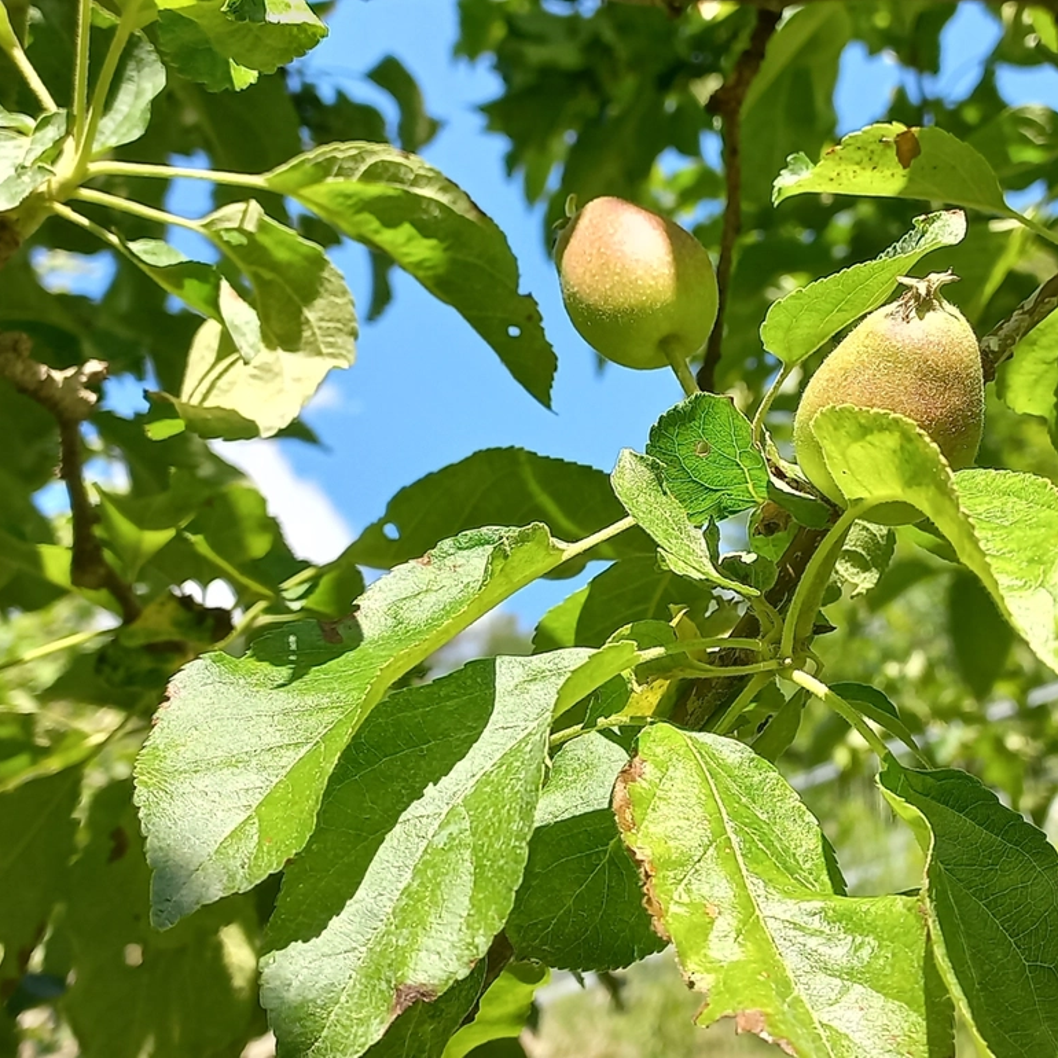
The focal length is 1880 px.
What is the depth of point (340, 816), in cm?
29.4
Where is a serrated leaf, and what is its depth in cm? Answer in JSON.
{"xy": [297, 715], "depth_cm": 29.3}
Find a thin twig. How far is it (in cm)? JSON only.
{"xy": [733, 172], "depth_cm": 47.9}
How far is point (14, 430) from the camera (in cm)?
65.2
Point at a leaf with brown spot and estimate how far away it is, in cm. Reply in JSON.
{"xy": [774, 907], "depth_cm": 28.2}
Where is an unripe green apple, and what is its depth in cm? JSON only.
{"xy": [900, 379], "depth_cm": 31.0}
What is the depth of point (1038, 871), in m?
0.298
